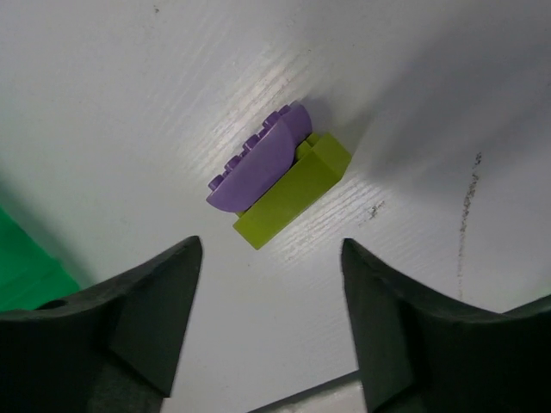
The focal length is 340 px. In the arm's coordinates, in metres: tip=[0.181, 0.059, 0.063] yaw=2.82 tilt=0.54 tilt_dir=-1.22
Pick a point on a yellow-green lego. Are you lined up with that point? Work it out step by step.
Yellow-green lego: pixel (293, 190)
Spot straight below the gripper: (286, 224)
Gap right in the picture ≈ 0.003 m
Gap up in the picture ≈ 0.018 m
Picture right, in the arm's axes = (cos(yaw), sin(yaw)) = (cos(2.82), sin(2.82)) = (-0.949, 0.316)
Picture up, in the arm's axes = (-sin(yaw), cos(yaw)) = (-0.316, -0.949)
Move = gap right × picture right + gap up × picture up = 0.003 × (-0.949, 0.316) + 0.018 × (-0.316, -0.949) = (-0.009, -0.016) m
Goal = tip + move = (0.181, 0.059) + (-0.009, -0.016) = (0.172, 0.043) m
Length of the move = √((-0.009)² + (-0.016)²) = 0.018 m
Lined up (within 0.02 m)? 0.018 < 0.02, so yes
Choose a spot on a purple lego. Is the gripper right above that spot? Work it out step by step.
Purple lego: pixel (259, 164)
Spot straight below the gripper: (286, 224)
Gap right in the picture ≈ -0.013 m
Gap up in the picture ≈ 0.029 m
Picture right, in the arm's axes = (cos(yaw), sin(yaw)) = (cos(2.82), sin(2.82)) = (-0.949, 0.316)
Picture up, in the arm's axes = (-sin(yaw), cos(yaw)) = (-0.316, -0.949)
Move = gap right × picture right + gap up × picture up = -0.013 × (-0.949, 0.316) + 0.029 × (-0.316, -0.949) = (0.003, -0.032) m
Goal = tip + move = (0.181, 0.059) + (0.003, -0.032) = (0.184, 0.027) m
Length of the move = √(0.003² + (-0.032)²) = 0.032 m
Lined up (within 0.02 m)? 0.032 ≥ 0.02, so no
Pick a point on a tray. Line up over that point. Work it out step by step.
Tray: pixel (26, 275)
Spot straight below the gripper: (286, 224)
Gap right in the picture ≈ -0.229 m
Gap up in the picture ≈ -0.093 m
Picture right, in the arm's axes = (cos(yaw), sin(yaw)) = (cos(2.82), sin(2.82)) = (-0.949, 0.316)
Picture up, in the arm's axes = (-sin(yaw), cos(yaw)) = (-0.316, -0.949)
Move = gap right × picture right + gap up × picture up = -0.229 × (-0.949, 0.316) + (-0.093) × (-0.316, -0.949) = (0.247, 0.016) m
Goal = tip + move = (0.181, 0.059) + (0.247, 0.016) = (0.428, 0.075) m
Length of the move = √(0.247² + 0.016²) = 0.248 m
Lined up before moving (within 0.02 m)? 0.248 ≥ 0.02, so no
